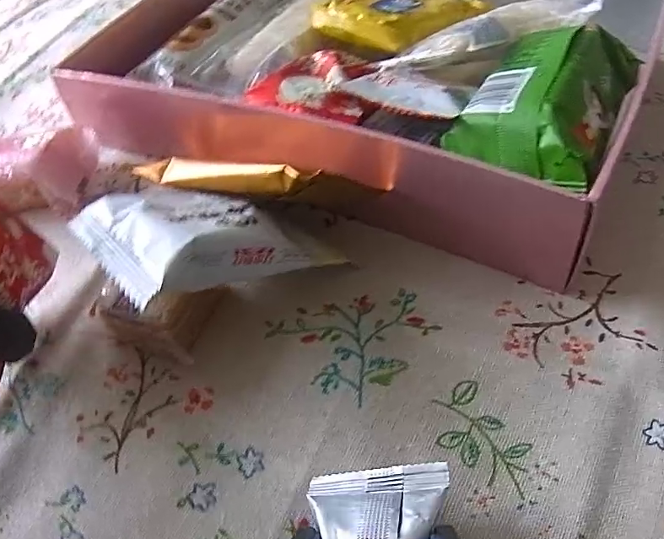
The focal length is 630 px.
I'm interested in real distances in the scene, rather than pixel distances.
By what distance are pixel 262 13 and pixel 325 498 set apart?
281mm

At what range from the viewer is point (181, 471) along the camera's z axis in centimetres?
18.7

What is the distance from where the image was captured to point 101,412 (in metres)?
0.205

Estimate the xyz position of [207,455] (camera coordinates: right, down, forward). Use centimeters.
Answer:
(-4.0, 5.7, 18.9)

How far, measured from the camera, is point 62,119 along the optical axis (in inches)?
13.15

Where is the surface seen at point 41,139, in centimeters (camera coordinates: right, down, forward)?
(-13.5, -6.6, 27.1)

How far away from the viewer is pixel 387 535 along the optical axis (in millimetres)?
117

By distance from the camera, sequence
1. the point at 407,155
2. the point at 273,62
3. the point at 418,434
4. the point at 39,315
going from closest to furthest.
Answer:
the point at 418,434 < the point at 407,155 < the point at 39,315 < the point at 273,62

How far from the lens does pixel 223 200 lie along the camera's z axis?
0.733ft

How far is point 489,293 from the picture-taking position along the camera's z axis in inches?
8.52

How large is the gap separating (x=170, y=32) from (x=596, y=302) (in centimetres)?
26.4

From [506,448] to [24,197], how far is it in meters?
0.237

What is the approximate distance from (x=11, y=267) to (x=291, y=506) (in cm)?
12.5

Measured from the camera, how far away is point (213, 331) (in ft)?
0.726

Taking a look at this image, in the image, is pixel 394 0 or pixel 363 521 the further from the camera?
pixel 394 0

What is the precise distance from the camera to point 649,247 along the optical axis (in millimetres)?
221

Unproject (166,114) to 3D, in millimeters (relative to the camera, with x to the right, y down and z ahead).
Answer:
(-70, -67, 256)

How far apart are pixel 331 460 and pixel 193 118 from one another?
148 millimetres

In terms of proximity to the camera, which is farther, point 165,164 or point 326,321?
point 165,164

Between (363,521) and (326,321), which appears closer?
(363,521)

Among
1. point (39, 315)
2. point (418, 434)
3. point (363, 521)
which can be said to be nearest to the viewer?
point (363, 521)

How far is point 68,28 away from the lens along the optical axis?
0.420 metres

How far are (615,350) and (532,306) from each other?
1.29 inches
